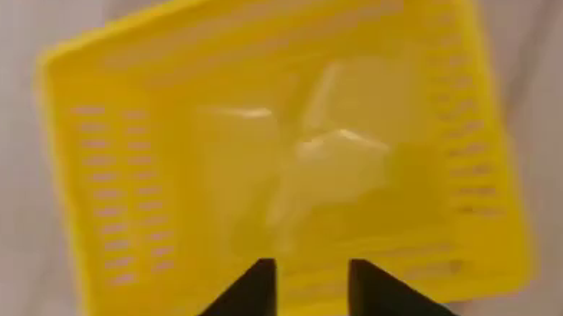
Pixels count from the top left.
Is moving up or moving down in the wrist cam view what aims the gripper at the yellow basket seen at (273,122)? Up
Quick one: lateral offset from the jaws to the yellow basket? 0.3 in left
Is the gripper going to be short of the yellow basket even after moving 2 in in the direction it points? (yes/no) Yes
